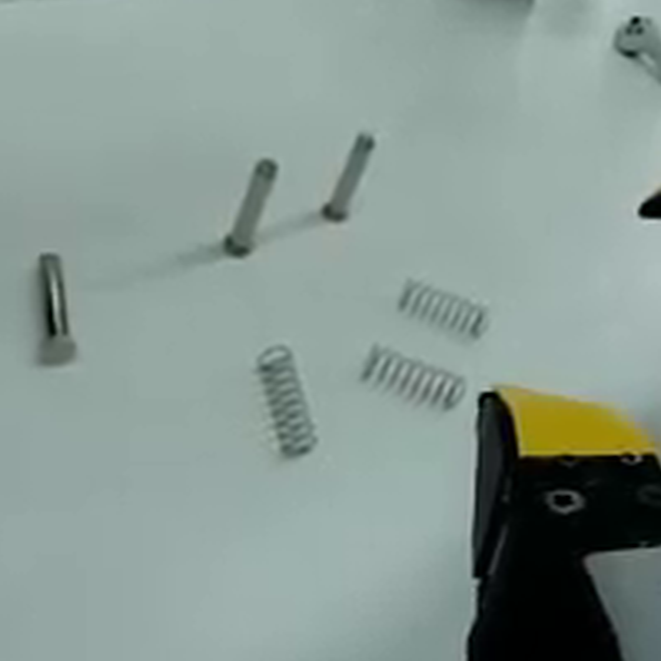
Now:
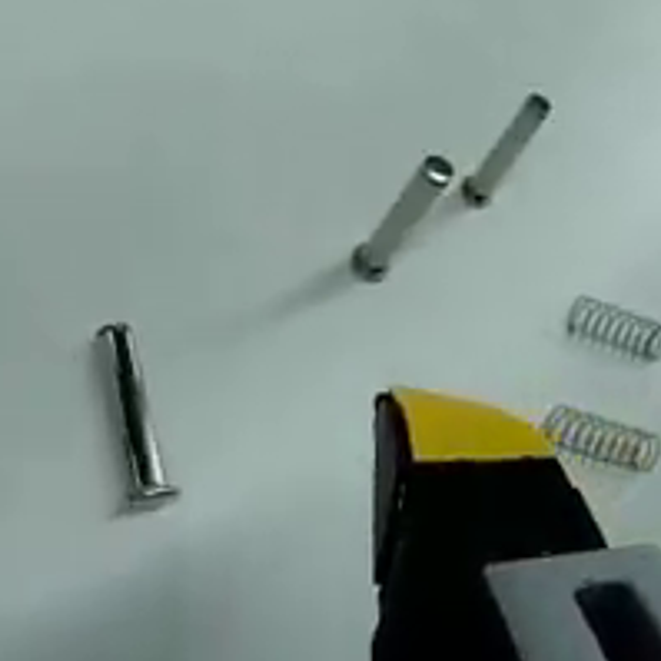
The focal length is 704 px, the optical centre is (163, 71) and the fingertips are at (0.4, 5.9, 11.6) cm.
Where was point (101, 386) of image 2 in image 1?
[34, 292]
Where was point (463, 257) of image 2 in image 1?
[316, 250]
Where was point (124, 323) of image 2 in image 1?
[56, 256]
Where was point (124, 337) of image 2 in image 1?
[55, 264]
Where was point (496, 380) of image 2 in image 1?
[330, 327]
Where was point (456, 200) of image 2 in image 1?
[316, 216]
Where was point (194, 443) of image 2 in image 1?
[95, 333]
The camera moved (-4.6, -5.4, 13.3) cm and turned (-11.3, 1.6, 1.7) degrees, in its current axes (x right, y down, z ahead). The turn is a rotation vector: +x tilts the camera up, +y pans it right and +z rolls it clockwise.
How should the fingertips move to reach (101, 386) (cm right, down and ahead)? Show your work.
Same point in image 1: (34, 292)
Lens distortion: noticeable, but triangulation still works here
Without the rotation = (34, 292) rotated by (11.3, -1.6, -1.7) degrees = (24, 151)
Parallax in y = 151 - 386 = -235 px
Pixels from centre = 151 - 71 = 80 px
Depth = (focal length * move down - pixels from centre * move ahead) / parallax = (704 * (-5.4) - 80 * 13.3) / (-235) = (-3801.6 - 1064) / (-235) = -4865.6 / (-235) = 20.7 cm
Right of the camera ~ -2.0 cm
Down from the camera ~ 10.0 cm
From the fingertips = (right, down, depth) - fingertips = (-2.0, 10.0, 20.7) - (0.4, 5.9, 11.6) = (-2.4, 4.1, 9.1) cm
Between the fingers? no
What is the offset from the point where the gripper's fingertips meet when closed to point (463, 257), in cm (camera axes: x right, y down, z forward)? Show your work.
Same point in image 1: (316, 250)
Lens distortion: too large to triangulate
Estimated depth ~ 26.6 cm
Right of the camera ~ 12.4 cm
Down from the camera ~ 7.7 cm
From the fingertips = (right, down, depth) - fingertips = (12.4, 7.7, 26.6) - (0.4, 5.9, 11.6) = (12.0, 1.8, 15.0) cm
Between the fingers? no
